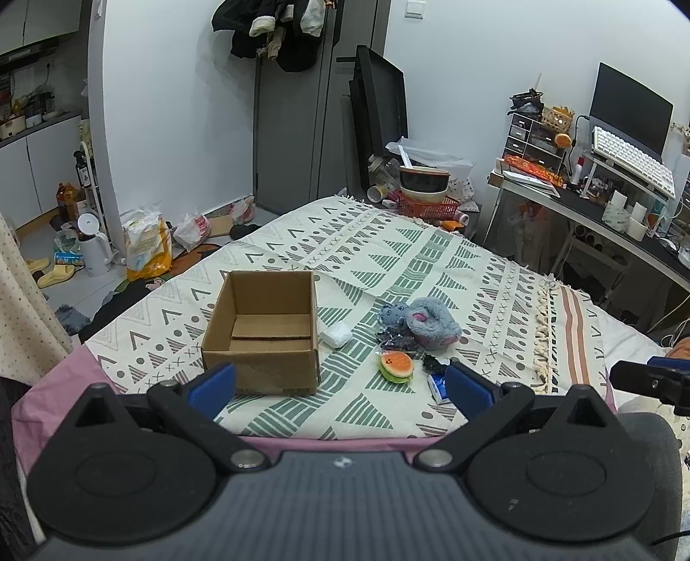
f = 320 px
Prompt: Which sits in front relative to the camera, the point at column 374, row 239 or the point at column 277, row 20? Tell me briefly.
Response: The point at column 374, row 239 is closer to the camera.

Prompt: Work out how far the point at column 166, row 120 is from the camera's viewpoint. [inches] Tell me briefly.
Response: Looks like 47.7 in.

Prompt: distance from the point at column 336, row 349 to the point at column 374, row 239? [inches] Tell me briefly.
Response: Estimated: 15.6 in.

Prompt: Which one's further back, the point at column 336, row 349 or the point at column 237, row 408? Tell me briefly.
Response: Farther: the point at column 336, row 349

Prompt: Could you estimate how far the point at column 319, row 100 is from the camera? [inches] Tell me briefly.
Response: It's roughly 56.3 in from the lens.

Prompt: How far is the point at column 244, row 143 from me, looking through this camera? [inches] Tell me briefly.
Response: The point at column 244, row 143 sits about 67.8 in away.

